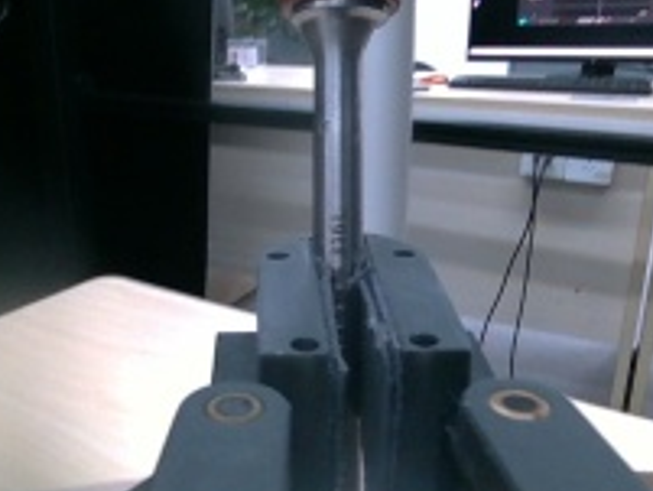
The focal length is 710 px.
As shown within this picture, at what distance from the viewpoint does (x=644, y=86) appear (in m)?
1.546

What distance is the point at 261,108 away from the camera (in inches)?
50.59

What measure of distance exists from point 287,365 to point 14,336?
583 mm

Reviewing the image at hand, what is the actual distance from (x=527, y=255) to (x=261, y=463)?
148.5 centimetres

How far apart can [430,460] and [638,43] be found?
1722mm

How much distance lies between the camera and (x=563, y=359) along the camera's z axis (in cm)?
152.2

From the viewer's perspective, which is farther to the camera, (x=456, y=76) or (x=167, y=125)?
(x=456, y=76)

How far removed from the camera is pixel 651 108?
1.330 m

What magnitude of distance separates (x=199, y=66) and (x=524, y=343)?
2.929ft

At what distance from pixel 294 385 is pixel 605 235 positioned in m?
1.441

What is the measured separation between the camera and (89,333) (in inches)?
23.56

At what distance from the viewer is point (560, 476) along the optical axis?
0.062 metres

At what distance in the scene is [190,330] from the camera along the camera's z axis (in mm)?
611

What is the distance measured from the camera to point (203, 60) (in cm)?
134.4

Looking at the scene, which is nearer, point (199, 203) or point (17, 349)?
point (17, 349)

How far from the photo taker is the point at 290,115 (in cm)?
126.9

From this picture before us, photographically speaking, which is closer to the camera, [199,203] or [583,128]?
[583,128]

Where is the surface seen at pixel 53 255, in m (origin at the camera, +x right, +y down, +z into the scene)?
(-0.624, 0.022, 1.566)

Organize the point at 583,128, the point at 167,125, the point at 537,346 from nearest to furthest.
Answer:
1. the point at 583,128
2. the point at 167,125
3. the point at 537,346

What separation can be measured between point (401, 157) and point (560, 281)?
1.334 meters

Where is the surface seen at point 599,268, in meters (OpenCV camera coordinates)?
(0.535, 0.045, 1.432)

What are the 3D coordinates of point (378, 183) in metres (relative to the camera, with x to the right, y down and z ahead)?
(0.016, -0.019, 0.222)

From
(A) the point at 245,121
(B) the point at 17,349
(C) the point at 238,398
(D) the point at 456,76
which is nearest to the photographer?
(C) the point at 238,398
